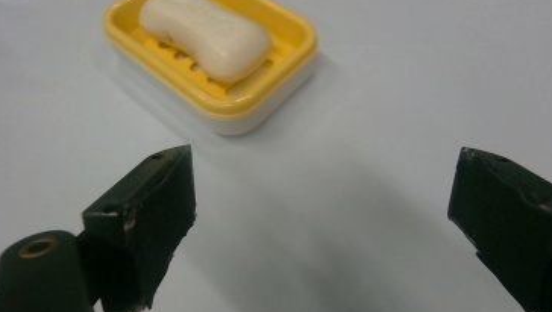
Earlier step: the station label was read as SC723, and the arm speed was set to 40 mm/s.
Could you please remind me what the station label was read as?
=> SC723
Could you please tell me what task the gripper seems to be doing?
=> Possibly reaching for an object
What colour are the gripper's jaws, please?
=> The gripper's jaws are black.
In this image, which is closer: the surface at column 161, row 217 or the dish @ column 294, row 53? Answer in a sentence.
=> Out of the surface at column 161, row 217 and the dish @ column 294, row 53, closest to the camera is the surface at column 161, row 217.
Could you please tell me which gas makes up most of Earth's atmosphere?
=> Nitrogen
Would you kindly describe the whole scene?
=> A yellow and white soap dish holding a pale bar of soap sits on a plain white surface near the top of the view. Two dark gripper jaws are open at the lower left and right edges, with nothing between them.
